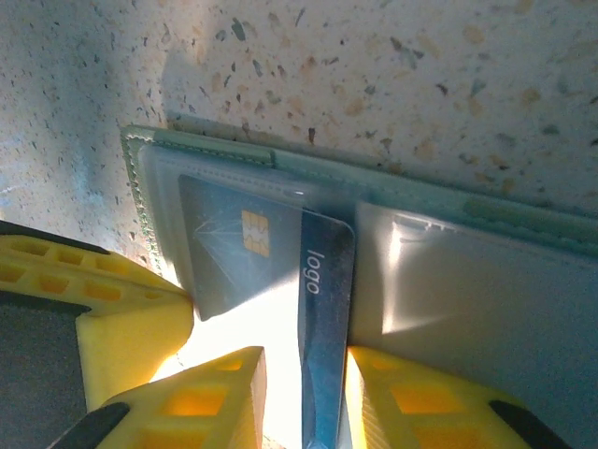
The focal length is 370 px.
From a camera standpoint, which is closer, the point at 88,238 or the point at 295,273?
the point at 295,273

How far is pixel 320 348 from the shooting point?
94 millimetres

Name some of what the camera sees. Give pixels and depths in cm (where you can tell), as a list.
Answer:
- clear sleeve (448,310)
- blue plastic credit card (321,281): 8.5 cm

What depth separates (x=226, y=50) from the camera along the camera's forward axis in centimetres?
8.7

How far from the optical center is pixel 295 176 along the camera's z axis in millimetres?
81

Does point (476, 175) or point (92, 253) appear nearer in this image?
point (476, 175)

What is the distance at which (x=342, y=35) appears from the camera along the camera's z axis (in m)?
0.069

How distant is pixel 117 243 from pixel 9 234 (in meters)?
0.054

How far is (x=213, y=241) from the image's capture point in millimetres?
103

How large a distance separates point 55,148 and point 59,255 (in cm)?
8.0

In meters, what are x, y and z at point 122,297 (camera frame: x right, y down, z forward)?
(-0.050, 0.020, 0.103)

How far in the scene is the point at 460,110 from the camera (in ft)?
0.203

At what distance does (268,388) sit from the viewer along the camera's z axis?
4.68 inches

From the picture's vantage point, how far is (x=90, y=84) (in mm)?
130

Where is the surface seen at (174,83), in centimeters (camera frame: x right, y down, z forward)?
(-3.6, -4.1, 10.3)

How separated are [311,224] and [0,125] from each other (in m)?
0.215

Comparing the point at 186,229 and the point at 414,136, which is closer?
the point at 414,136

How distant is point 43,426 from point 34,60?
139 millimetres
